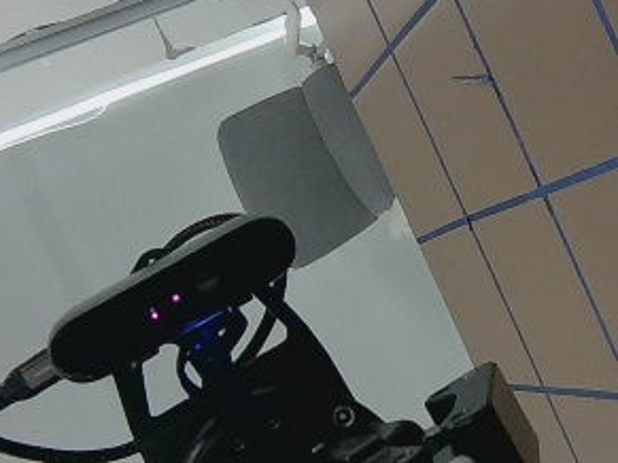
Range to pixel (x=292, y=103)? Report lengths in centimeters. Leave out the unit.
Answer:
239.8
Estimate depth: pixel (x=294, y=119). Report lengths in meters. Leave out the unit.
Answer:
2.379
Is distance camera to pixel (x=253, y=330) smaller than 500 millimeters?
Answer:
yep
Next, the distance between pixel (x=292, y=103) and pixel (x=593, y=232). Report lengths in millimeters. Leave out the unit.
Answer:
1513
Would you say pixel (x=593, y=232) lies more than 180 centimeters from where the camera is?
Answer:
nope
